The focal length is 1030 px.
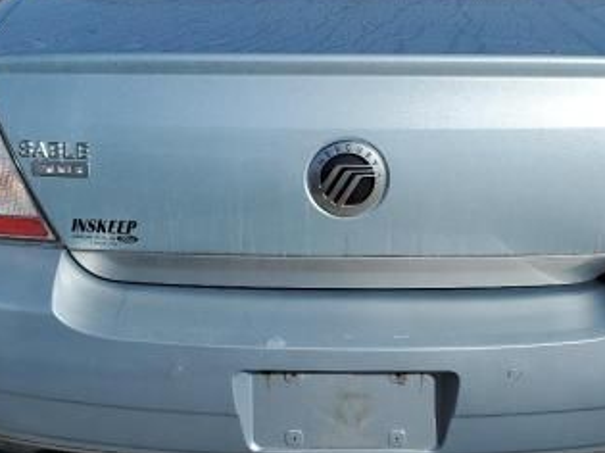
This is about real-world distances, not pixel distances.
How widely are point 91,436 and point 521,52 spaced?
116cm

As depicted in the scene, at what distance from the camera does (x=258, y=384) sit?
205 cm

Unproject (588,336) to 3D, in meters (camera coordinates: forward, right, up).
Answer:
(1.99, 0.56, -0.21)

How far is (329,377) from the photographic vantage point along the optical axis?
6.65 feet

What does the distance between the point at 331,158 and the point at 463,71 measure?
306mm

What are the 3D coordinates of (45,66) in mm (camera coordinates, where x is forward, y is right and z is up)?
(2033, -507, 317)

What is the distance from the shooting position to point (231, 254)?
205 cm

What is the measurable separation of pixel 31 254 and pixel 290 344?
56 cm

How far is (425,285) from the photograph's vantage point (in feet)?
6.77

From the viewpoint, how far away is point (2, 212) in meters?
2.09

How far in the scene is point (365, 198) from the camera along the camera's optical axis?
1.98 meters

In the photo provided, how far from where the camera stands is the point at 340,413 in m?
2.06

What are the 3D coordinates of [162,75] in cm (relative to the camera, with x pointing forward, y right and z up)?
(198, -27, 29)

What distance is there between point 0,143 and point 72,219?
0.21 meters

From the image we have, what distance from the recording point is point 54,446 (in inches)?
86.3

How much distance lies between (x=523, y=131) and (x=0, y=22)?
3.89ft

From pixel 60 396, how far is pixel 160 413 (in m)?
0.21

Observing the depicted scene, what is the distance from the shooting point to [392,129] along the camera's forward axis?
194cm
